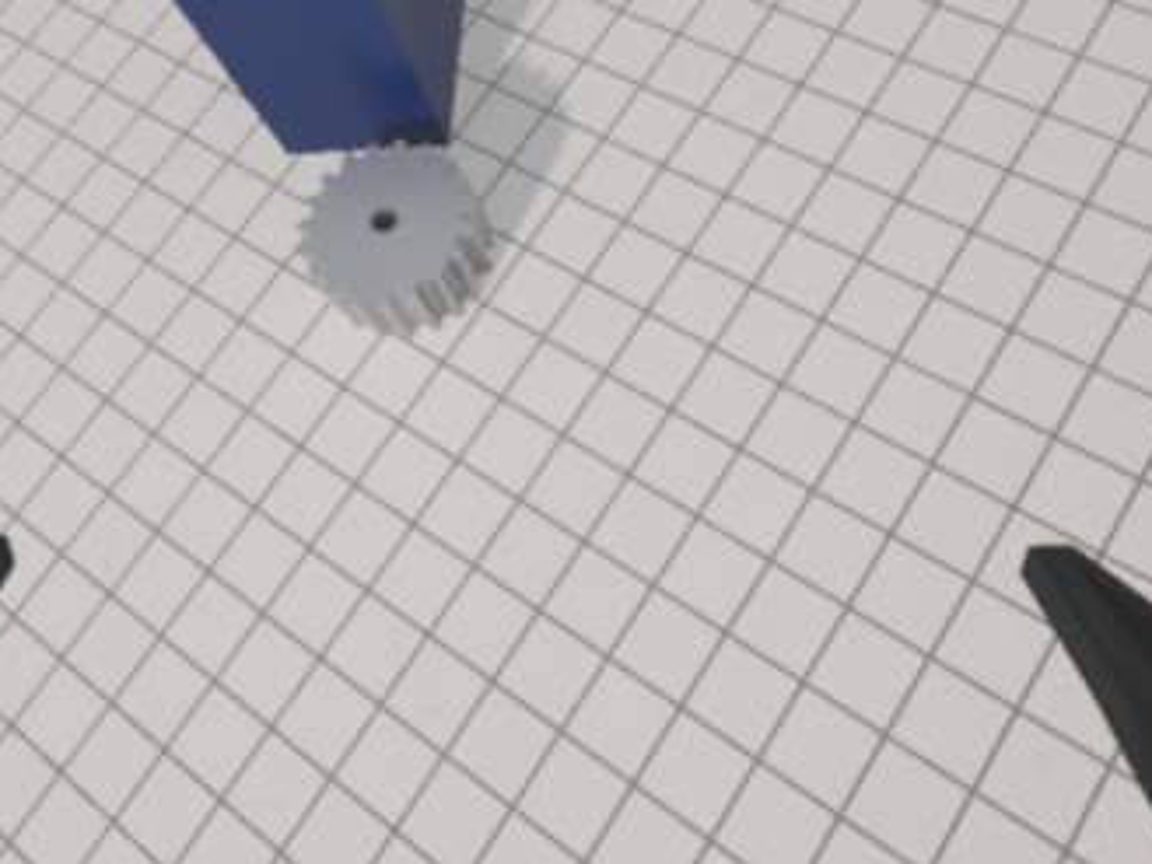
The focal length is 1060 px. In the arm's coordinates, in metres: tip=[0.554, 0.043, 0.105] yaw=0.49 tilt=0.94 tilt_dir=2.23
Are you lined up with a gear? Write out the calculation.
Gear: at (404, 260)
Spot straight below the gripper: (615, 646)
Error right in the image ≈ -0.037 m
Error up in the image ≈ 0.071 m
Image right, in the arm's axes = (cos(yaw), sin(yaw)) = (cos(0.49), sin(0.49)) = (0.882, 0.471)
Image up, in the arm's axes = (-sin(yaw), cos(yaw)) = (-0.471, 0.882)
Move = error right × image right + error up × image up = -0.037 × (0.882, 0.471) + 0.071 × (-0.471, 0.882) = (-0.066, 0.045) m
Target = tip + move = (0.554, 0.043) + (-0.066, 0.045) = (0.488, 0.088) m
Distance to move = √((-0.066)² + 0.045²) = 0.080 m
Lined up (within 0.02 m)? 0.080 ≥ 0.02, so no
